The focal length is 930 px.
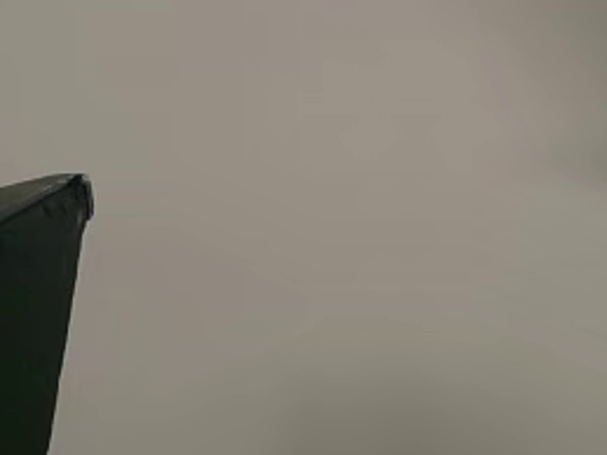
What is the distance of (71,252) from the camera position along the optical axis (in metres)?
0.10

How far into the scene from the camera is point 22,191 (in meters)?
0.10

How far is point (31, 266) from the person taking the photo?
8.5 cm

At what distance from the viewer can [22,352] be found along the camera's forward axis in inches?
3.26

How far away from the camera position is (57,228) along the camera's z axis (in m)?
0.09
